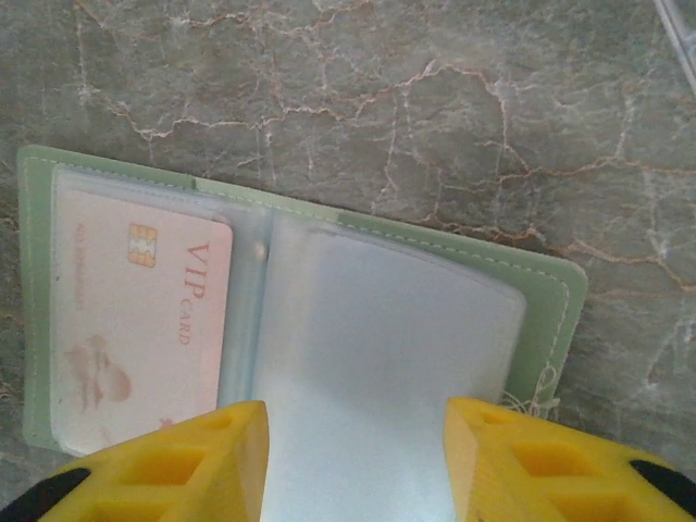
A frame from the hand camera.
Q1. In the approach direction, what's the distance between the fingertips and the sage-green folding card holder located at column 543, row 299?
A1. Approximately 1.6 cm

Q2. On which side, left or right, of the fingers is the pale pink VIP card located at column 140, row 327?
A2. Left

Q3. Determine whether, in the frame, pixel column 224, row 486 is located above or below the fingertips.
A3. Below

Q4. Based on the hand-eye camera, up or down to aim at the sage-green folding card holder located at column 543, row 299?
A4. Up

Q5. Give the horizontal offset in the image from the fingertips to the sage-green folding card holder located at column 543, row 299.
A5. 4.4 cm right

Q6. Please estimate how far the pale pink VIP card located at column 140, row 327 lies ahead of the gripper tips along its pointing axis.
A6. Approximately 3.9 cm

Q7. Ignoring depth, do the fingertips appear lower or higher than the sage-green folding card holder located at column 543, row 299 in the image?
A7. Lower

